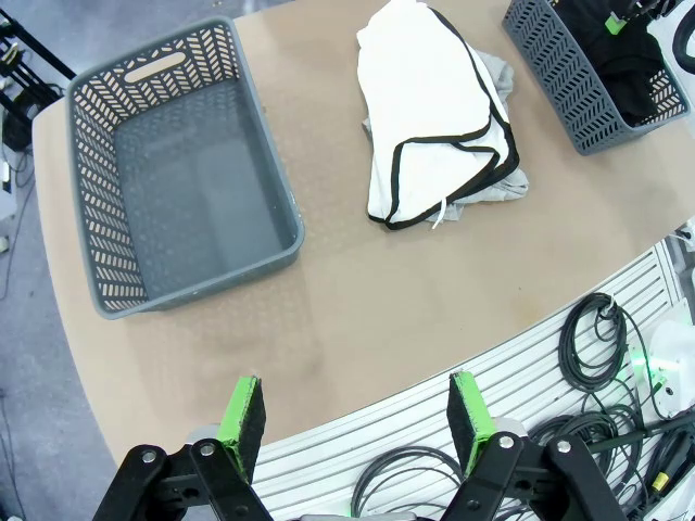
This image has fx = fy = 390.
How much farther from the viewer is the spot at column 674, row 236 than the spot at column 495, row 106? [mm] 218 millimetres.
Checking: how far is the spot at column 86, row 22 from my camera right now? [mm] 1459 millimetres.
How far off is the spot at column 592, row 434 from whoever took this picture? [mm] 588 millimetres.
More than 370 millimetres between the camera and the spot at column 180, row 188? Yes.
